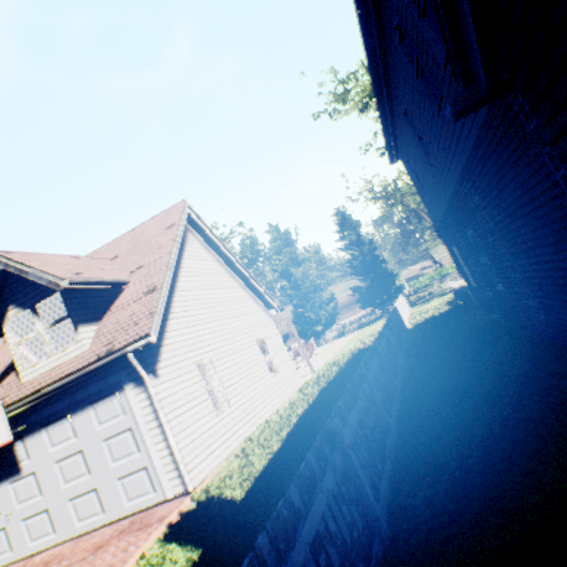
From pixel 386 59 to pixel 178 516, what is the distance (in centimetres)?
1047

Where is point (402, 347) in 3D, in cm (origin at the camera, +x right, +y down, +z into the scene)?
(388, 209, 1547)

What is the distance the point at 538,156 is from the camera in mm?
4777

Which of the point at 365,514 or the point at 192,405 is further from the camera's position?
the point at 192,405

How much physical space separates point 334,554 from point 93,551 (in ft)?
27.3

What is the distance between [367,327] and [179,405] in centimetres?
3256

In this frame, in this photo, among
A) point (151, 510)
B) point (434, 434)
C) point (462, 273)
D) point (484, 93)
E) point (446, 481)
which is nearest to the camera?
point (484, 93)

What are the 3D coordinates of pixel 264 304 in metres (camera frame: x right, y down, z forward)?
(-0.82, 0.86, 20.34)

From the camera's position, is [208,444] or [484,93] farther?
[208,444]

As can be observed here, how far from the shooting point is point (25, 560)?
1170 centimetres

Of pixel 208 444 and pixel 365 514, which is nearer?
pixel 365 514

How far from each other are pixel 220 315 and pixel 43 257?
5645 millimetres

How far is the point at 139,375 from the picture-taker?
1085 centimetres

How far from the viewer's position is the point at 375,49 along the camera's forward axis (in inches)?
381

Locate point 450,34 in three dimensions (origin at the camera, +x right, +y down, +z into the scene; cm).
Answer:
(107, -160, 293)

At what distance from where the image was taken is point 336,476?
13.4ft

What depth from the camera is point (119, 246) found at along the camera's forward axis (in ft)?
52.6

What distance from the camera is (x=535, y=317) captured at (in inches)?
345

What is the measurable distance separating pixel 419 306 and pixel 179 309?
26.9m

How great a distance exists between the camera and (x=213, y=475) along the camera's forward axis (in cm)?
1099

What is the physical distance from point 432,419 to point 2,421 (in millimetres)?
9879

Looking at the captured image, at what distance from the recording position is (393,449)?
22.1 ft

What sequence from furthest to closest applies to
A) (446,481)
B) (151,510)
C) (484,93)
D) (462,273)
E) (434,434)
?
(462,273) > (151,510) > (434,434) > (446,481) > (484,93)
